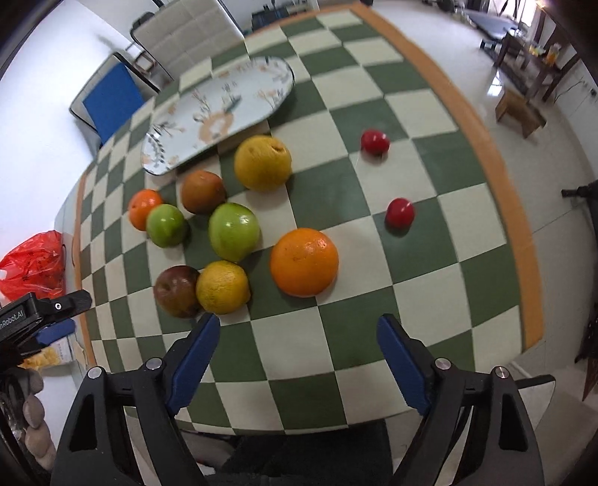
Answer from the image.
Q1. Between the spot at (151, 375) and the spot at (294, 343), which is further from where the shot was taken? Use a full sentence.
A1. Given the spot at (294, 343) and the spot at (151, 375), the farther one from the lens is the spot at (294, 343).

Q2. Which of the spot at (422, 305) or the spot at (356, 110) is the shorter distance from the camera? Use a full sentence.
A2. Depth-wise, of the spot at (422, 305) and the spot at (356, 110), the nearer is the spot at (422, 305).

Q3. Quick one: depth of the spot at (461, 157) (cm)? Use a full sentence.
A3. Measured from the camera, the spot at (461, 157) is 21 centimetres away.

